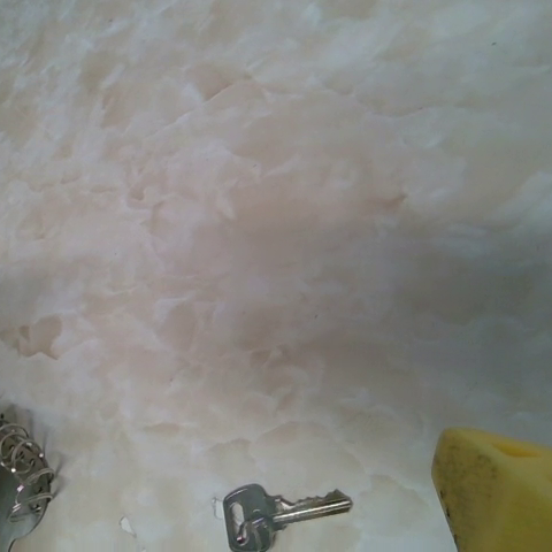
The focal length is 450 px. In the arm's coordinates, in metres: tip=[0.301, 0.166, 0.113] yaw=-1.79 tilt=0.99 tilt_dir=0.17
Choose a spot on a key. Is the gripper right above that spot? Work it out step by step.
Key: at (280, 510)
Where the gripper would land: (345, 467)
Gap right in the image: about -0.029 m
Gap up in the image: about -0.015 m
Image right, in the arm's axes = (cos(yaw), sin(yaw)) = (cos(-1.79), sin(-1.79)) = (-0.217, -0.976)
Image up, in the arm's axes = (-sin(yaw), cos(yaw)) = (0.976, -0.217)
Move = gap right * image right + gap up * image up = -0.029 * (-0.217, -0.976) + (-0.015) * (0.976, -0.217) = (-0.008, 0.032) m
Goal = tip + move = (0.301, 0.166) + (-0.008, 0.032) = (0.293, 0.198) m
Distance to move = sqrt((-0.008)^2 + 0.032^2) = 0.033 m
Lined up (within 0.02 m)? 0.033 >= 0.02, so no
